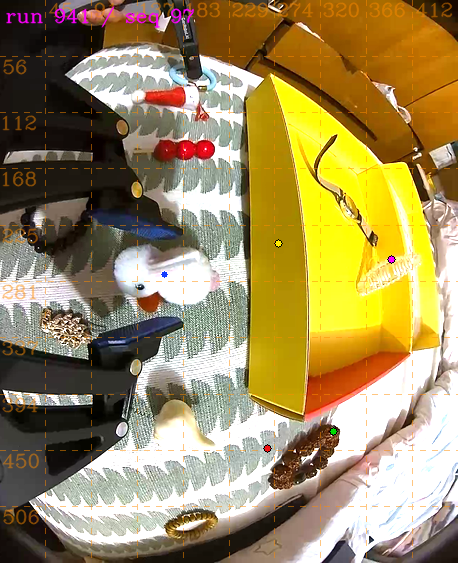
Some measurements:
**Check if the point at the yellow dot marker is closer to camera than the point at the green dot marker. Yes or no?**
yes

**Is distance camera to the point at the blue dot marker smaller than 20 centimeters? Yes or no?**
yes

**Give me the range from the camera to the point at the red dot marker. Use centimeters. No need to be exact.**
about 15 centimeters

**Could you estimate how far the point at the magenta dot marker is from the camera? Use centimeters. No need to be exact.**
about 23 centimeters

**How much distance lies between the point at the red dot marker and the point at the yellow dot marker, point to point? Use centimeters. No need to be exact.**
about 17 centimeters

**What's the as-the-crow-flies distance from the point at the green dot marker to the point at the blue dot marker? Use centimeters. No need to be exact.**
about 23 centimeters

